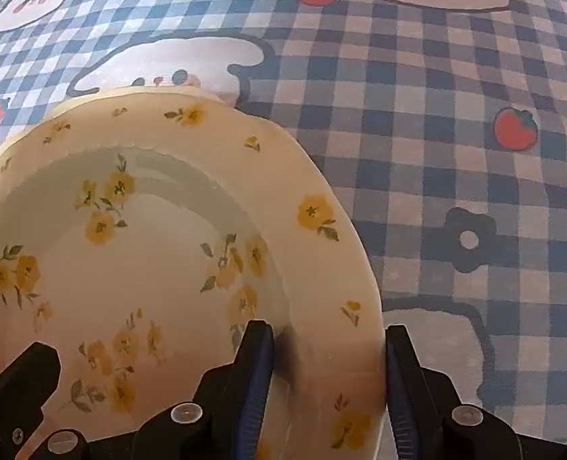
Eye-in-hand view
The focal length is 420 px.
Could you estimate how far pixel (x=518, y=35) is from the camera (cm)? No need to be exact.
20 centimeters.
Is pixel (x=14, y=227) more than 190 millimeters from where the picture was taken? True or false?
False.
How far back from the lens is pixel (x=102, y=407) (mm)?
129 millimeters.
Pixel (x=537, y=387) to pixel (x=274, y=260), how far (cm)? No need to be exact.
12 centimeters.
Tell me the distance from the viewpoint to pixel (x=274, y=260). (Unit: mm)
111 millimeters.
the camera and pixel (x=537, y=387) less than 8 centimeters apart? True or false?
False.
